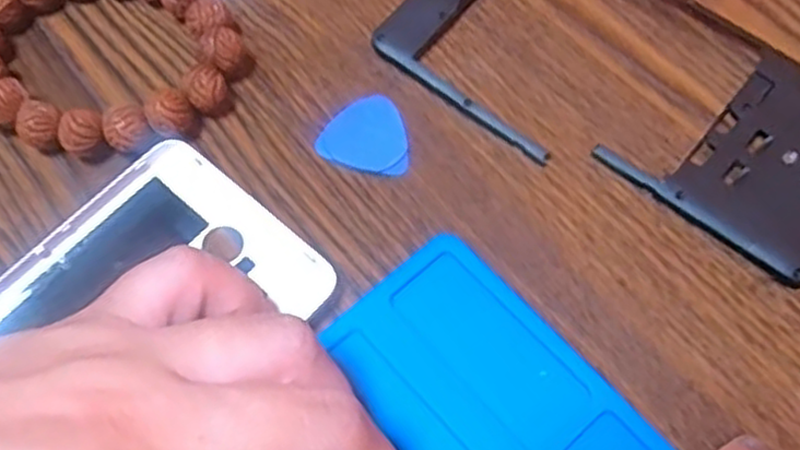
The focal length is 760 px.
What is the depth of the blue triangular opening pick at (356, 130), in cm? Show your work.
Edge pixels: (314, 143), (409, 143)
True size ≈ 3.1 cm
Size in the image = 409 − 314 = 95 px
Depth = focal length × true size ÷ size in the image = 760 × 3.1 ÷ 95 = 24.8 cm
